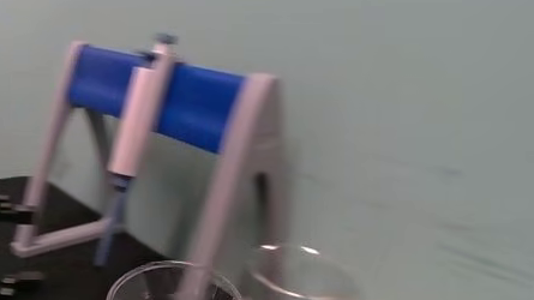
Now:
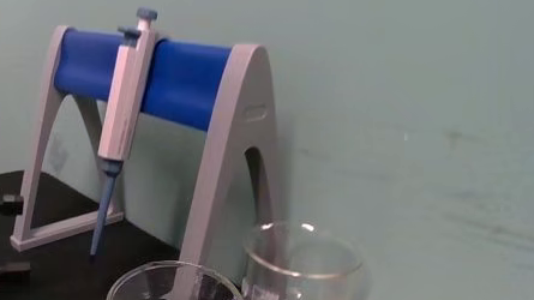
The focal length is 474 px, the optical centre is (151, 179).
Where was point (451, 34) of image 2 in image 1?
[453, 77]
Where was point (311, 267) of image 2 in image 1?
[311, 289]
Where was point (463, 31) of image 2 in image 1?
[464, 76]
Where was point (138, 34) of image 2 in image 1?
[157, 56]
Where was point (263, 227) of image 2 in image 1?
[266, 247]
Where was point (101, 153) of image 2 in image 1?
[111, 167]
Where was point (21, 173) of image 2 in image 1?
[21, 180]
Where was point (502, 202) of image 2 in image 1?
[493, 236]
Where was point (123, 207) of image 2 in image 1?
[123, 219]
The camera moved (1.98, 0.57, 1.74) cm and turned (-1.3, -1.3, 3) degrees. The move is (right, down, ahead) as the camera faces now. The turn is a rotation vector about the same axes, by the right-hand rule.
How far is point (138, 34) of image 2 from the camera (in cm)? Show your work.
Same point in image 1: (157, 56)
Lens distortion: small
Without the rotation = (157, 56) rotated by (1.3, 1.3, -3) degrees = (161, 44)
Disparity in x = 161 − 138 = 23 px
Pixels from centre = 161 − 151 = 10 px
Depth = (focal length × move right − pixels from centre × move ahead) ÷ disparity = (474 × 1.98 − 10 × 1.74) ÷ 23 = (938.52 − 17.4) ÷ 23 = 921.12 ÷ 23 = 40.0 cm
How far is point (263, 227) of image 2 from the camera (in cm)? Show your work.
Same point in image 1: (266, 247)
Lens distortion: small
Without the rotation = (266, 247) rotated by (1.3, 1.3, -3) degrees = (280, 230)
Disparity in x = 280 − 263 = 17 px
Pixels from centre = 280 − 151 = 129 px
Depth = (focal length × move right − pixels from centre × move ahead) ÷ disparity = (474 × 1.98 − 129 × 1.74) ÷ 17 = (938.52 − 224.46) ÷ 17 = 714.06 ÷ 17 = 42.0 cm
